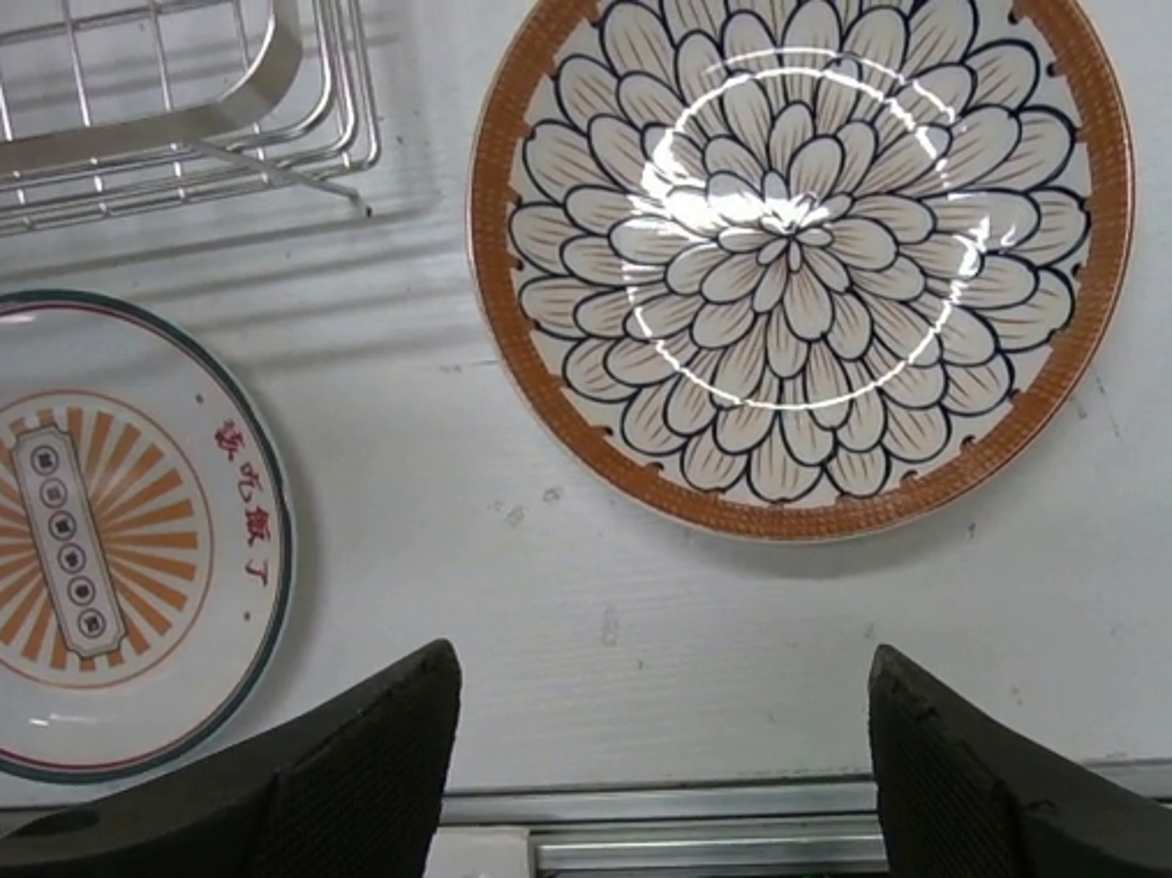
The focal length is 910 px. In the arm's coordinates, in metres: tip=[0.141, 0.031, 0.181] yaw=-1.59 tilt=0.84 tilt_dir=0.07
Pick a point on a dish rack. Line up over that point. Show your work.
Dish rack: pixel (68, 70)
Where the gripper would land: (729, 584)
Offset right in the picture ≈ -0.246 m
Offset up in the picture ≈ 0.185 m
Picture right, in the arm's axes = (cos(yaw), sin(yaw)) = (cos(-1.59), sin(-1.59)) = (-0.019, -1.000)
Picture up, in the arm's axes = (-sin(yaw), cos(yaw)) = (1.000, -0.019)
Move = offset right × picture right + offset up × picture up = -0.246 × (-0.019, -1.000) + 0.185 × (1.000, -0.019) = (0.190, 0.242) m
Goal = tip + move = (0.141, 0.031) + (0.190, 0.242) = (0.331, 0.273) m
Length of the move = √(0.190² + 0.242²) = 0.308 m
Lined up already (within 0.02 m)? 0.308 ≥ 0.02, so no
